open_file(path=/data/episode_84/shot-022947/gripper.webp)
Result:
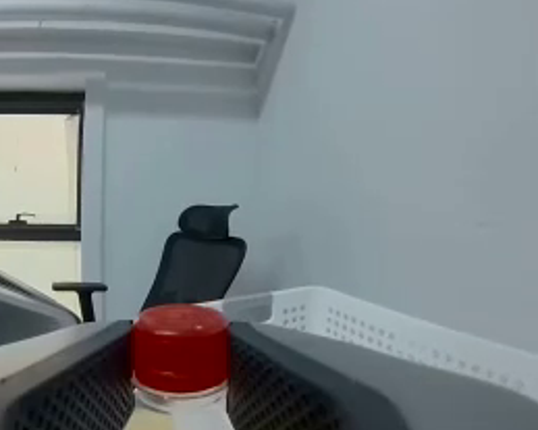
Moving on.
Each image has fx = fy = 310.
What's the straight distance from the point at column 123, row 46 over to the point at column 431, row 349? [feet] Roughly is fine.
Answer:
6 feet
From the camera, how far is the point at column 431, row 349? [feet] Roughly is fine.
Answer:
1 foot
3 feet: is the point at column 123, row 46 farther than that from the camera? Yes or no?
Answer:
Yes
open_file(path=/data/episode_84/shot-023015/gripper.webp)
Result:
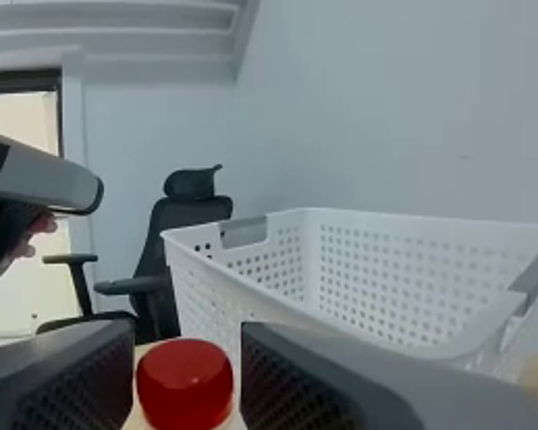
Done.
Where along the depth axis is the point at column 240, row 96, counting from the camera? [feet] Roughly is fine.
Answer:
6 feet
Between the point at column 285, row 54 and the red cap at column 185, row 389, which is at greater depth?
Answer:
The point at column 285, row 54
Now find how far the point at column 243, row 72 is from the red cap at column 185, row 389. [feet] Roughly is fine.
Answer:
6 feet
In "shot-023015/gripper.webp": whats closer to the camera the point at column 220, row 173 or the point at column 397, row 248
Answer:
The point at column 397, row 248
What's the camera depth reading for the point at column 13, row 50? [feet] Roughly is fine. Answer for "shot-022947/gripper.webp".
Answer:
4 feet
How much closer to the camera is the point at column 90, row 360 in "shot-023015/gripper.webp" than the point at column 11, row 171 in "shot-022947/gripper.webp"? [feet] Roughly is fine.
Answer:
5 feet
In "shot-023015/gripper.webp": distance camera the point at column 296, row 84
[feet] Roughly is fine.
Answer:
4 feet
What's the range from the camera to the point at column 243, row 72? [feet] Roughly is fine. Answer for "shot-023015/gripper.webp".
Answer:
6 feet
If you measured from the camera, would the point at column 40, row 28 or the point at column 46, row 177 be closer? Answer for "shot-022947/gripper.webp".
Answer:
The point at column 40, row 28
